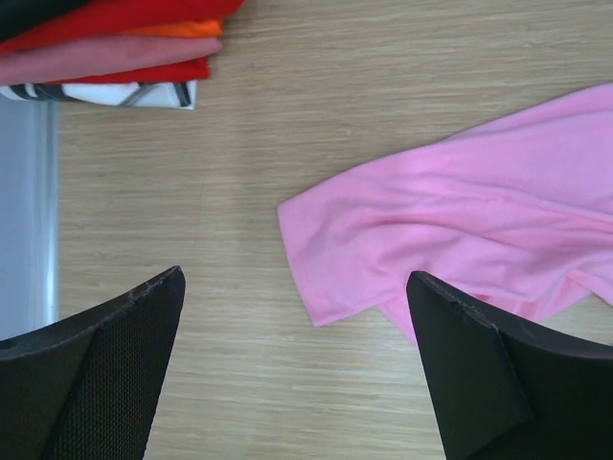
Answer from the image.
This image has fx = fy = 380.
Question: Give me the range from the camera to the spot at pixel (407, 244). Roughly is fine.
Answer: approximately 36 cm

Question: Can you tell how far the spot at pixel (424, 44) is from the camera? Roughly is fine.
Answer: approximately 36 cm

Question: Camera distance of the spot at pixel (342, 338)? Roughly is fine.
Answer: approximately 38 cm

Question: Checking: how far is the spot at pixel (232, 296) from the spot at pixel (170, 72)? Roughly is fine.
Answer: approximately 24 cm

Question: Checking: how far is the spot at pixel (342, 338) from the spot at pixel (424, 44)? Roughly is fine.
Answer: approximately 30 cm

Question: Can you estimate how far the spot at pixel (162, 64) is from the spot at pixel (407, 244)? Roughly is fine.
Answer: approximately 30 cm

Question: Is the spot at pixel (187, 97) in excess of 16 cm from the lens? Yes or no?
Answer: yes

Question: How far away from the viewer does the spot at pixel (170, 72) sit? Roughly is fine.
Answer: approximately 38 cm

